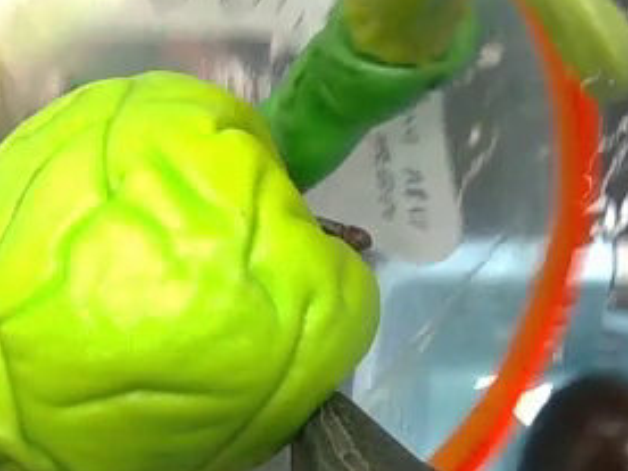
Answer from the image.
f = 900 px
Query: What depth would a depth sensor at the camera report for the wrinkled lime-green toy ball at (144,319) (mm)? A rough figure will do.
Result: about 109mm
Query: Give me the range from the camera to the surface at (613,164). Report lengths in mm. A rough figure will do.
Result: about 346mm
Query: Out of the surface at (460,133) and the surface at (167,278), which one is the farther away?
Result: the surface at (460,133)
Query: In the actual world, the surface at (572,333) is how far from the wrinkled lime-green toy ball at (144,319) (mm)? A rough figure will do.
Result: about 202mm
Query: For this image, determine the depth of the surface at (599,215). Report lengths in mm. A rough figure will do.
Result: about 339mm
